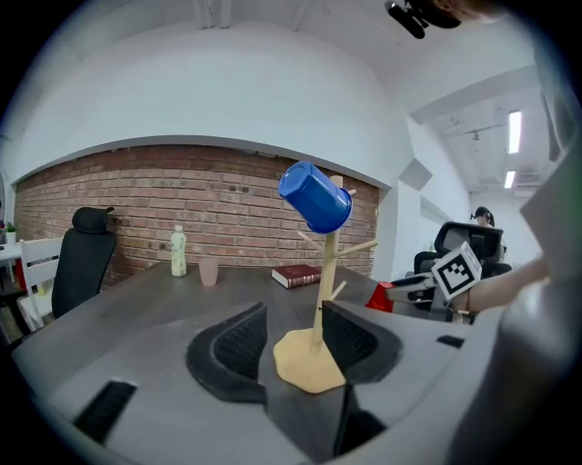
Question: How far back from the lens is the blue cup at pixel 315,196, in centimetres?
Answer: about 13.8 centimetres

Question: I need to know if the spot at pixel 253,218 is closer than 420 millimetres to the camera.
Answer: no

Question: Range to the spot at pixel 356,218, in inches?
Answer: about 39.3 inches

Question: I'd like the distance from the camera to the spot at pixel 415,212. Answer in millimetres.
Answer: about 972 millimetres

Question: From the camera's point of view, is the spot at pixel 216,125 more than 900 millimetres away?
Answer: no

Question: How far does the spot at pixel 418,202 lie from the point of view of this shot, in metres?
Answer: about 0.992 metres

